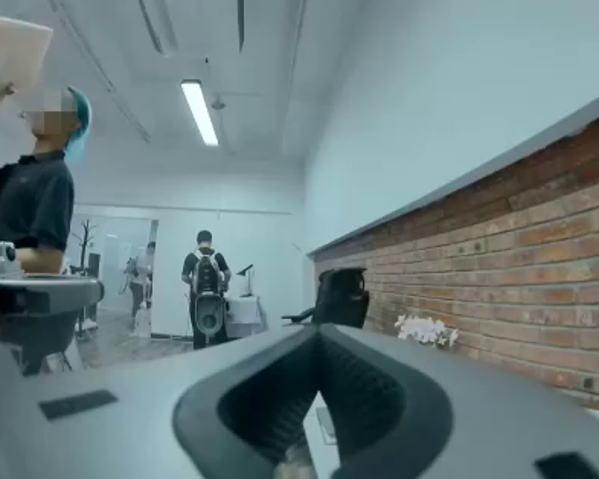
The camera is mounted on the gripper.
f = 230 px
The scene depth at the spot at pixel (380, 253) is 153 cm.
The camera is separated from the spot at pixel (171, 305) by 342 cm.
By my estimate, the spot at pixel (203, 173) is 375 cm from the camera.
Of the pair the spot at pixel (189, 240) and the spot at pixel (284, 87), the one farther out is the spot at pixel (189, 240).
Weighing the spot at pixel (354, 89) against the spot at pixel (151, 75) for camera distance, the nearer is the spot at pixel (354, 89).
The segment joining the spot at pixel (380, 253) and the spot at pixel (203, 173) has a length of 338 cm.
